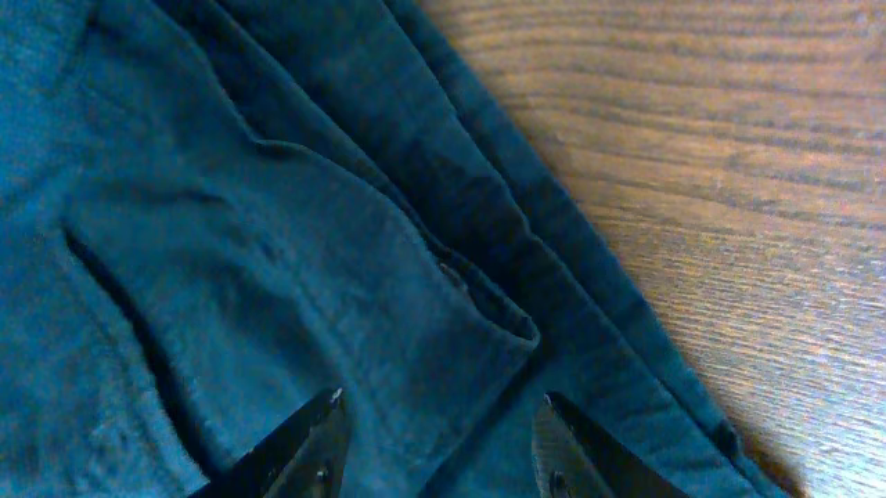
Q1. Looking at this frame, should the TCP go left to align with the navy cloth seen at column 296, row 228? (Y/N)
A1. Y.

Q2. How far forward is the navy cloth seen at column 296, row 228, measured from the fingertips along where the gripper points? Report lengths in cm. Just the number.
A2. 5.0

